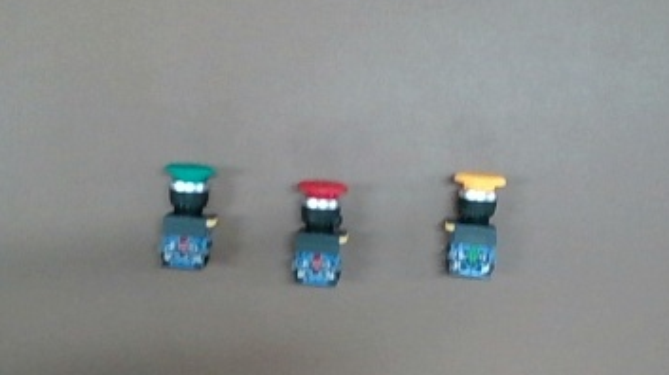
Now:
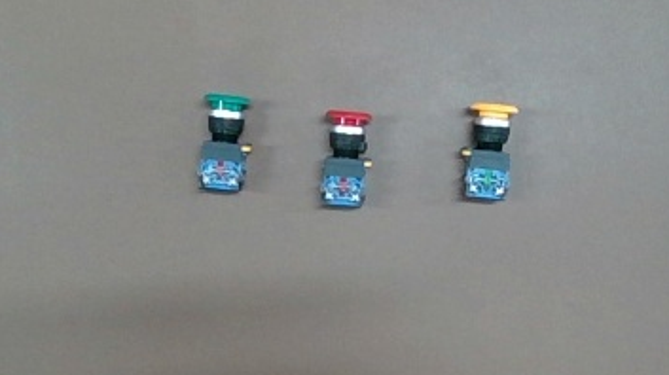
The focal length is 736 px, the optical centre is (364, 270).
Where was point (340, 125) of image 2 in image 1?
[312, 200]
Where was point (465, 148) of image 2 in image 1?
[448, 221]
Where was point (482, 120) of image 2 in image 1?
[467, 193]
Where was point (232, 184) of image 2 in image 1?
[196, 262]
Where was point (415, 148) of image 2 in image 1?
[395, 219]
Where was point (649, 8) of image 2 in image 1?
[647, 69]
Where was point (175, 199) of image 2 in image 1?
[136, 274]
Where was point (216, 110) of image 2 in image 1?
[178, 183]
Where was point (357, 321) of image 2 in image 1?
out of view
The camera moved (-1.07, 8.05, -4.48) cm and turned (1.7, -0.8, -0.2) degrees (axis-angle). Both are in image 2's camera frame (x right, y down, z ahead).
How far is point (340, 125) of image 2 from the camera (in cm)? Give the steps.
Same point in image 1: (312, 200)
Lens distortion: small
With the camera's turn undone = (312, 200) rotated by (-1.7, 0.8, 0.2) degrees = (323, 222)
Parallax in y = 222 − 125 = 97 px
Pixels from centre = 222 − 270 = -48 px
Depth = (focal length × move down − pixels from centre × move ahead) / parallax = (736 × 8.05 − (-48) × (-4.48)) / 97 = (5924.8 − 215.04) / 97 = 5709.76 / 97 = 58.9 cm
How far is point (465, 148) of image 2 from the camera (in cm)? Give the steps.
Same point in image 1: (448, 221)
Lens distortion: small
With the camera's turn undone = (448, 221) rotated by (-1.7, 0.8, 0.2) degrees = (458, 243)
Parallax in y = 243 − 148 = 95 px
Pixels from centre = 243 − 270 = -27 px
Depth = (focal length × move down − pixels from centre × move ahead) / parallax = (736 × 8.05 − (-27) × (-4.48)) / 95 = (5924.8 − 120.96) / 95 = 5803.84 / 95 = 61.1 cm
